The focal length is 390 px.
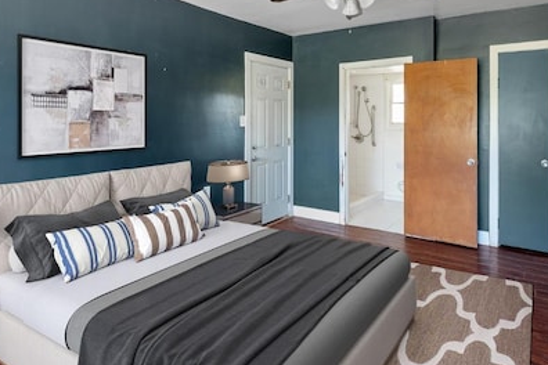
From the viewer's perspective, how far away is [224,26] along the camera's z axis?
14.2ft

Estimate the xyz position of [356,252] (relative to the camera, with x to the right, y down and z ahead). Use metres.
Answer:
(0.55, 0.45, 2.64)

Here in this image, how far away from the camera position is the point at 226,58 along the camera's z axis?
4395mm

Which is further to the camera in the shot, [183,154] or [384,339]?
[183,154]

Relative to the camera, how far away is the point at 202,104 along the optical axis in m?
4.19

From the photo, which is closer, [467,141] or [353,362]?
[353,362]

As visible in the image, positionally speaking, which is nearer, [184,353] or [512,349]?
[184,353]

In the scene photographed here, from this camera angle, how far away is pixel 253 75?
4.81m

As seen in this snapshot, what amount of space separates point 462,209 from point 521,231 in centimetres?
62

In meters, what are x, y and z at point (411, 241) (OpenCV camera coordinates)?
(1.60, 0.66, 4.57)

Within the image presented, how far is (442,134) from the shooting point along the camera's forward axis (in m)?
4.36

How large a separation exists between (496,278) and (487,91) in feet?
6.67

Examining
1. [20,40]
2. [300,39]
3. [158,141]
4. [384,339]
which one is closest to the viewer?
[384,339]

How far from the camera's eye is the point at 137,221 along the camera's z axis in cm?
265

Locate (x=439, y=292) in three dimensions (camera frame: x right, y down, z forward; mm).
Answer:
(1326, 865, 3193)

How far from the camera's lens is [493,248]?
169 inches

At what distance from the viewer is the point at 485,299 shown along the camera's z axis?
3.06m

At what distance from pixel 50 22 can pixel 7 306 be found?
196cm

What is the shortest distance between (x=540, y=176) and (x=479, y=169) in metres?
0.58

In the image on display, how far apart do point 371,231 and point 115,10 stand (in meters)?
3.73

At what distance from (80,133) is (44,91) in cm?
40

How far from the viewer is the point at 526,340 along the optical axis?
2.51m

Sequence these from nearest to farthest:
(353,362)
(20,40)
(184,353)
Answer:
(184,353) < (353,362) < (20,40)
